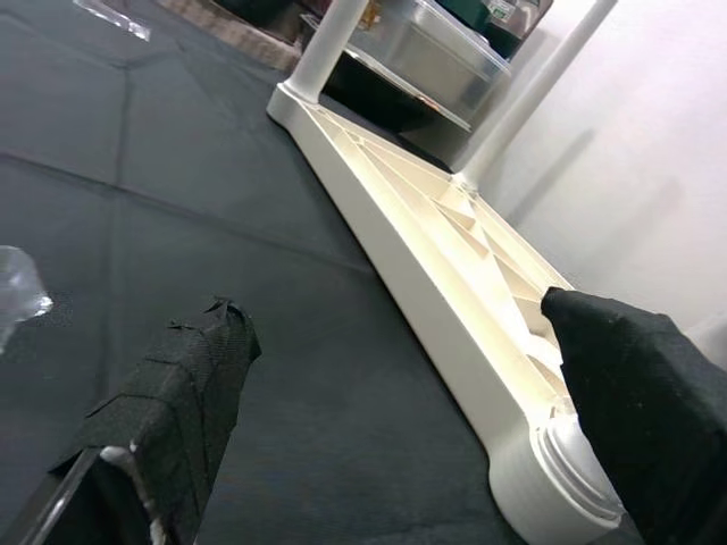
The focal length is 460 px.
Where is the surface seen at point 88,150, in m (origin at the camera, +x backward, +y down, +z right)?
(-0.254, -0.069, -0.154)

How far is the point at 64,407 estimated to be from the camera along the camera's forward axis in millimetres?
138

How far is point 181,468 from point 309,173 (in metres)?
0.399

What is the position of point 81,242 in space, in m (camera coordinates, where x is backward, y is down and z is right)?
(-0.196, -0.014, -0.122)

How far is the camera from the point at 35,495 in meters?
0.053

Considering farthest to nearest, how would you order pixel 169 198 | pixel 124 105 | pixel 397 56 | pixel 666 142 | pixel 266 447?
pixel 397 56 > pixel 666 142 > pixel 124 105 > pixel 169 198 > pixel 266 447

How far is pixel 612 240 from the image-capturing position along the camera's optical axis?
2.396 ft

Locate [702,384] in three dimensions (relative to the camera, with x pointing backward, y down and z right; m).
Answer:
(-0.066, 0.016, 0.048)

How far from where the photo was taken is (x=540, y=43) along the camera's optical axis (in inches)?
35.63

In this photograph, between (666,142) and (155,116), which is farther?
(666,142)

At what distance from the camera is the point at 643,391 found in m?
0.073

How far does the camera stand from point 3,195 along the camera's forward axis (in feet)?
0.629

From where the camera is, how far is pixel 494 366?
258 mm

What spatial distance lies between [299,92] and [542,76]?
36.8 centimetres

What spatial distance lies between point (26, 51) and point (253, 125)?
7.53 inches

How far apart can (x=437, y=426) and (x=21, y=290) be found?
19.3cm

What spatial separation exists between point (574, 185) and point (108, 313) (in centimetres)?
79.1

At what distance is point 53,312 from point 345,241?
0.745 ft

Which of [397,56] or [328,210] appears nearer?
[328,210]

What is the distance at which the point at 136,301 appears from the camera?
7.42 inches

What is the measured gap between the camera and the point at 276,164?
1.349ft

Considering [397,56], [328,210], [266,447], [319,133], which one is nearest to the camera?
[266,447]

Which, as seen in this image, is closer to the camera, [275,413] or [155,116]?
[275,413]
